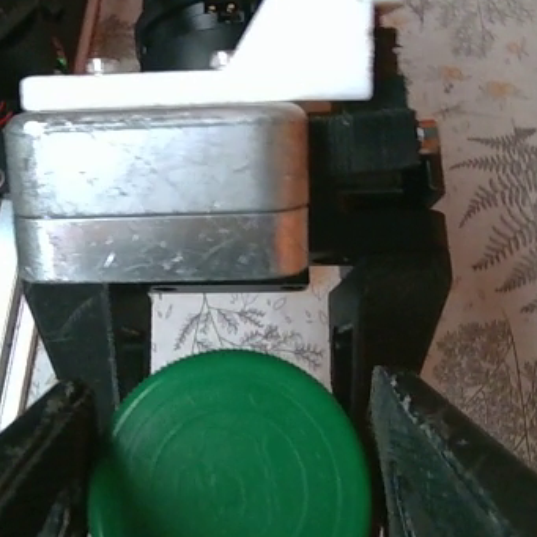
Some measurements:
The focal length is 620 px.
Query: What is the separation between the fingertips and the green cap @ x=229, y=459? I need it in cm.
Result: 1.5 centimeters
